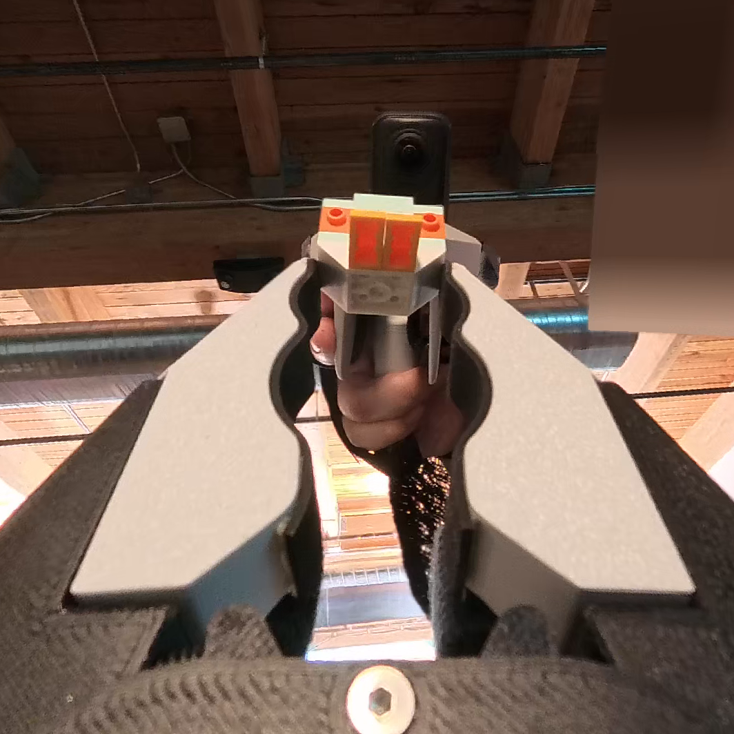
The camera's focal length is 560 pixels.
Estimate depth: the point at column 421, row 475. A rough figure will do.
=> The estimated depth of the point at column 421, row 475 from the camera is 1 foot.
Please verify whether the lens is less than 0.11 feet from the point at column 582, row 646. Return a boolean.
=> false
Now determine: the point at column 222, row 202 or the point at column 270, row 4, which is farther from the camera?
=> Comparing how far the point at column 222, row 202 and the point at column 270, row 4 are from the camera, the farther is the point at column 222, row 202.
